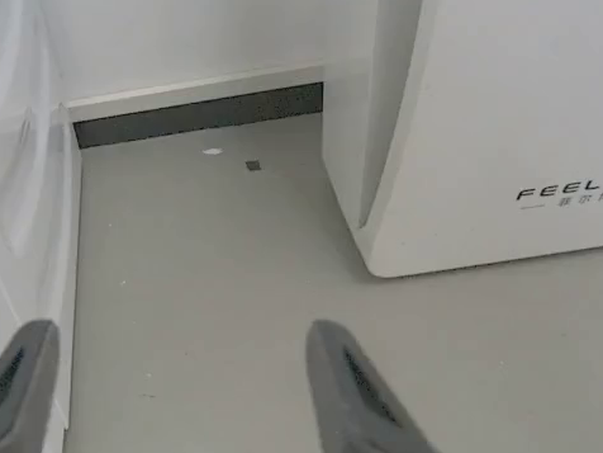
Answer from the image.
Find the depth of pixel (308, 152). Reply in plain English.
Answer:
That's 825 millimetres.
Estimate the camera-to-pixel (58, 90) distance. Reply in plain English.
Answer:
About 749 millimetres.
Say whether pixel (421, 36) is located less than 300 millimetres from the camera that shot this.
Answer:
No.
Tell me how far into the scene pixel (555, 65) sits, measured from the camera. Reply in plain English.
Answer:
About 496 millimetres from the camera.
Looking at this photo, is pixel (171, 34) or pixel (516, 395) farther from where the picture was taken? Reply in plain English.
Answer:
I think pixel (171, 34).
